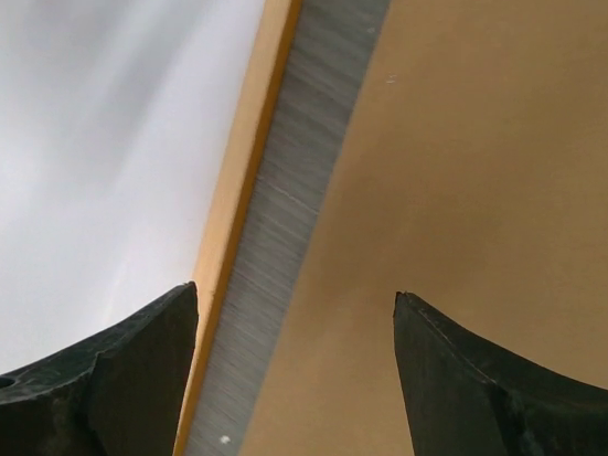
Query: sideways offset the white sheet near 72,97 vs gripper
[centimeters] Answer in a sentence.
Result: The arm's lateral step to align the jaws with the white sheet near 72,97 is 14.4 cm to the left.
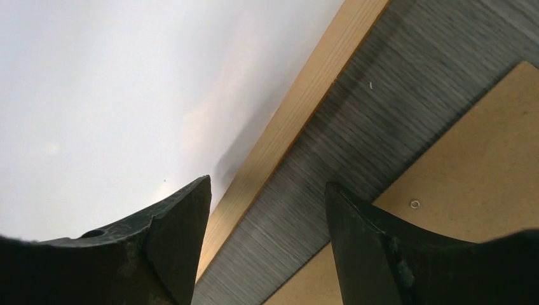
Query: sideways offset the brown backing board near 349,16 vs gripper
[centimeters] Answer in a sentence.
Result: The arm's lateral step to align the jaws with the brown backing board near 349,16 is 3.5 cm to the right.
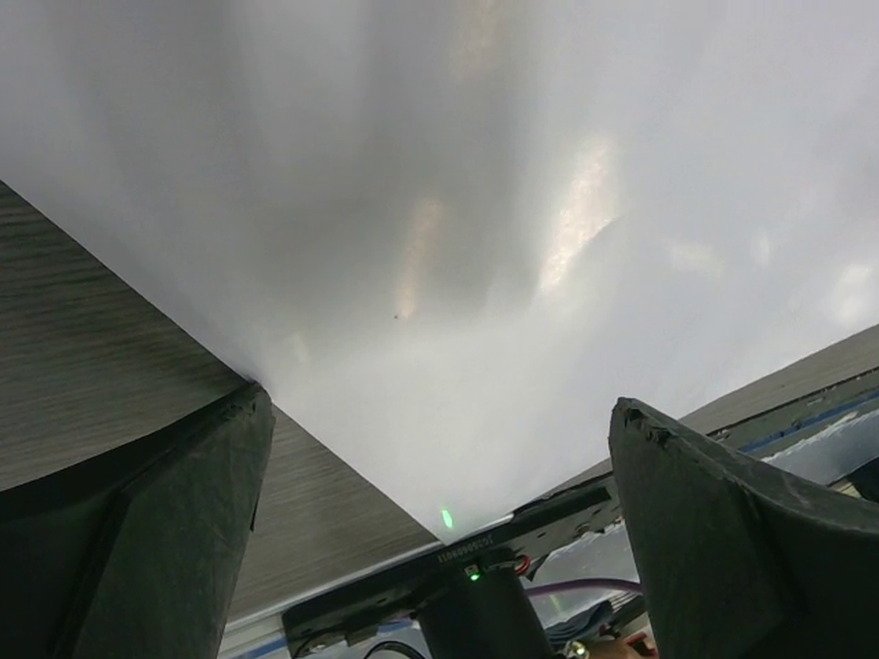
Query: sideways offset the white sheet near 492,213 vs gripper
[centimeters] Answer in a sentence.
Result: The arm's lateral step to align the jaws with the white sheet near 492,213 is 1.3 cm to the right.
